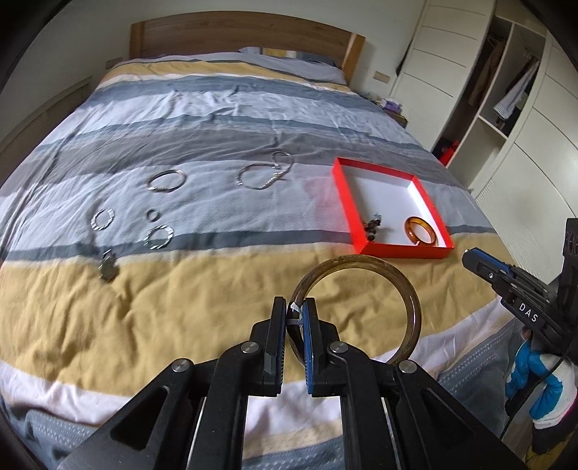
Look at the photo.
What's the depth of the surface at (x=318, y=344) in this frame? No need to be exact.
Roughly 8 cm.

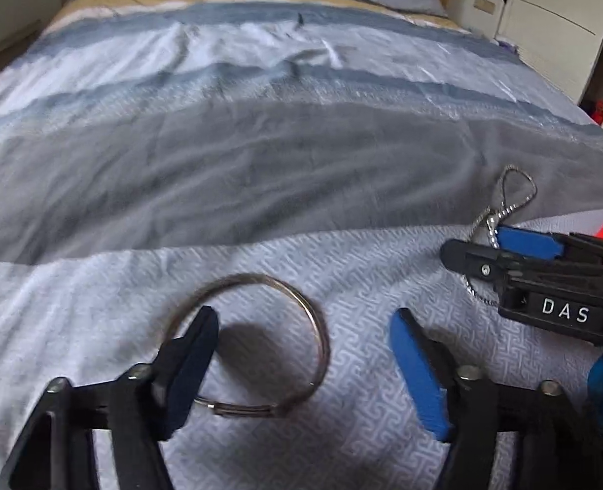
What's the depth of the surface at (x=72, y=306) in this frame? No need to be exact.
Roughly 12 cm.

